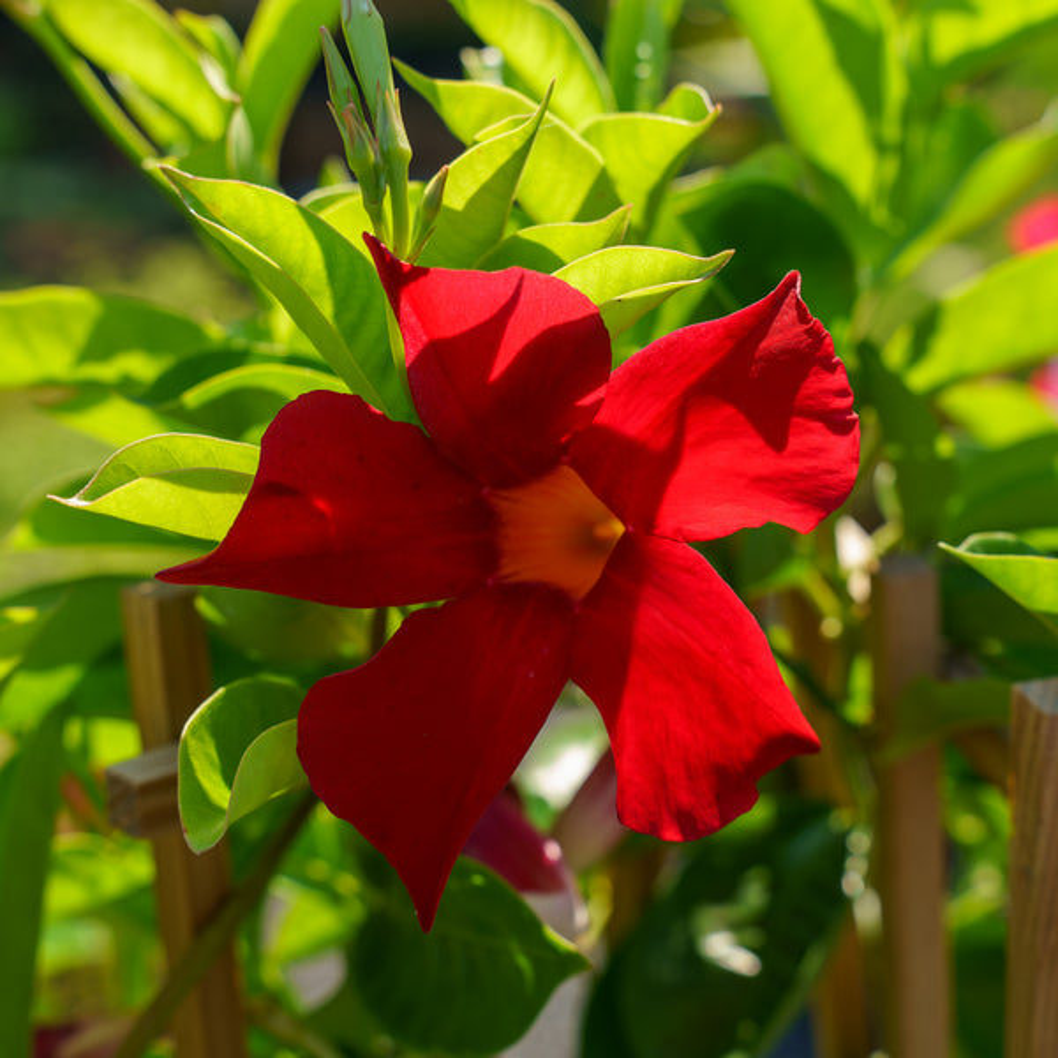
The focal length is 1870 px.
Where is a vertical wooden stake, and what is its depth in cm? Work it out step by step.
Location: (175, 864)
Opposite edges: (154, 586), (214, 1055)
Size in pixels = √((214 − 154)² + (1055 − 586)²) = 473 px
True size ≈ 7.6 cm
Depth = focal length × true size ÷ size in pixels = 1870 × 7.6 ÷ 473 = 30.0 cm
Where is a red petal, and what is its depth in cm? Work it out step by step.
Location: (436, 727)
Opposite edges: (362, 833), (535, 589)
Size in pixels = √((535 − 362)² + (833 − 589)²) = 299 px
True size ≈ 3.8 cm
Depth = focal length × true size ÷ size in pixels = 1870 × 3.8 ÷ 299 = 23.8 cm
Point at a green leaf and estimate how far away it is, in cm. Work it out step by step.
Location: (305, 279)
Opposite edges: (170, 168), (413, 420)
Size in pixels = √((413 − 170)² + (420 − 168)²) = 350 px
True size ≈ 4.5 cm
Depth = focal length × true size ÷ size in pixels = 1870 × 4.5 ÷ 350 = 24.0 cm
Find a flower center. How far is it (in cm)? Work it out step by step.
Location: (554, 531)
Opposite edges: (489, 494), (605, 561)
Size in pixels = √((605 − 489)² + (561 − 494)²) = 134 px
True size ≈ 1.8 cm
Depth = focal length × true size ÷ size in pixels = 1870 × 1.8 ÷ 134 = 25.1 cm
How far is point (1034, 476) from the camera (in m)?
0.334
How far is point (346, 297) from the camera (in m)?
0.244
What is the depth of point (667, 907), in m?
0.362
